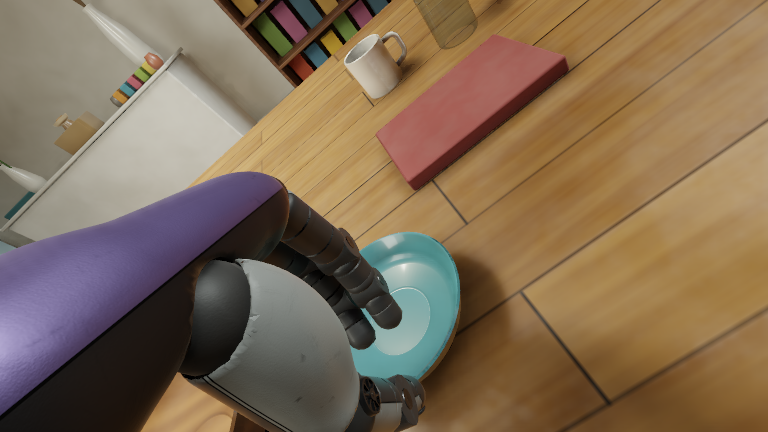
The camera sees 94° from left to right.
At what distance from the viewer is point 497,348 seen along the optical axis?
319mm

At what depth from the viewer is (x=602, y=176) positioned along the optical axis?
1.168 feet

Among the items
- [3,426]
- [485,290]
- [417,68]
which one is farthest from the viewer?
[417,68]

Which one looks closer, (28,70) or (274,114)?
(274,114)

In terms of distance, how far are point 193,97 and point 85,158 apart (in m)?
1.048

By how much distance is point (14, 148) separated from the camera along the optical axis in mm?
3528

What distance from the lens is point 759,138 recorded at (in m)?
0.293

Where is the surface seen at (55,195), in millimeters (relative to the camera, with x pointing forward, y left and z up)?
(3094, 2837, 177)

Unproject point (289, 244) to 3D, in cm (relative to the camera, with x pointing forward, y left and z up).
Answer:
(23.7, 6.3, -1.9)

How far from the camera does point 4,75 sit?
3197 mm

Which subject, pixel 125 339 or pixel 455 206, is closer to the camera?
pixel 125 339

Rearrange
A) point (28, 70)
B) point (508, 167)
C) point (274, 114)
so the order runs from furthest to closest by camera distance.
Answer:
point (28, 70)
point (274, 114)
point (508, 167)

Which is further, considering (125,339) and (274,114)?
(274,114)

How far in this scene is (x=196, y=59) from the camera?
3.528m

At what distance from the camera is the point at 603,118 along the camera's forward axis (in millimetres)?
396

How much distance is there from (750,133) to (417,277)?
12.60 inches

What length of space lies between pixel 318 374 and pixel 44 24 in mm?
4469

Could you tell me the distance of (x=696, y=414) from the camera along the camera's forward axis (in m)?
0.223

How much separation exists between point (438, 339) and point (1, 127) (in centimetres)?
488.7

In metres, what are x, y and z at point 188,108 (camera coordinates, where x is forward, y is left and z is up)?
(2.998, 1.636, 0.900)

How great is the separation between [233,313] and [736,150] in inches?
15.62

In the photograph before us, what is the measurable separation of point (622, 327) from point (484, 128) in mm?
298

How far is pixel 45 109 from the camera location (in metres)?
3.420
